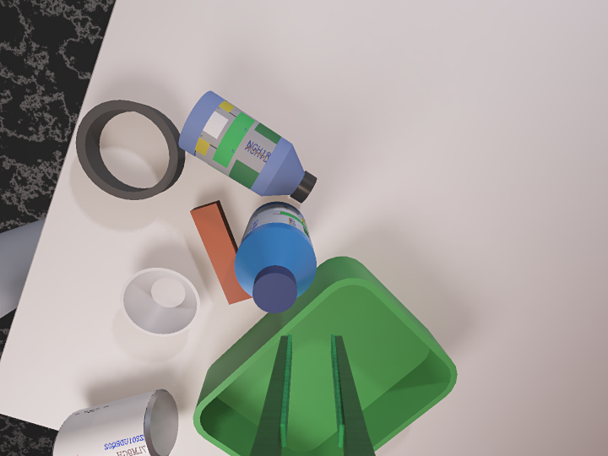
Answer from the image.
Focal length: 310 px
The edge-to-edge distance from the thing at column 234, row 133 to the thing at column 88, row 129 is 6 millimetres.
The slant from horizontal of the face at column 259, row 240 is 56°.
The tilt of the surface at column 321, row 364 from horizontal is 0°.
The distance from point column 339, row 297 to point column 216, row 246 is 156 millimetres.
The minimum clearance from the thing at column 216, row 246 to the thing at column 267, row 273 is 16 millimetres.
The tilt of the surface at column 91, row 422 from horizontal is 73°.
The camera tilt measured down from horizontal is 73°.
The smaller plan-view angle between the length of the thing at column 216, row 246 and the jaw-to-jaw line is 74°.
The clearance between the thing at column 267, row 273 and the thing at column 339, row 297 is 32 millimetres.
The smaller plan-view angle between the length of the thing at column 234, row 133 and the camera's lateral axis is 33°.
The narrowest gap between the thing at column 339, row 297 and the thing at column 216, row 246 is 33 millimetres.
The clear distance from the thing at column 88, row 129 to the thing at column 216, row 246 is 32 millimetres.
